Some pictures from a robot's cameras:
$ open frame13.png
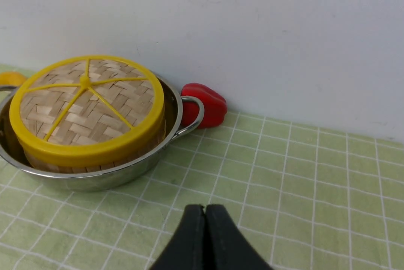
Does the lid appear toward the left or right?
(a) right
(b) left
(b)
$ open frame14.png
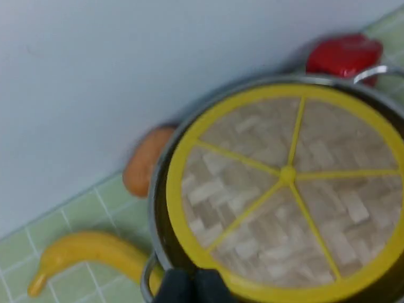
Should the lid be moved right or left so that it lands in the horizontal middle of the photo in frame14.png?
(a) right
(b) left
(b)
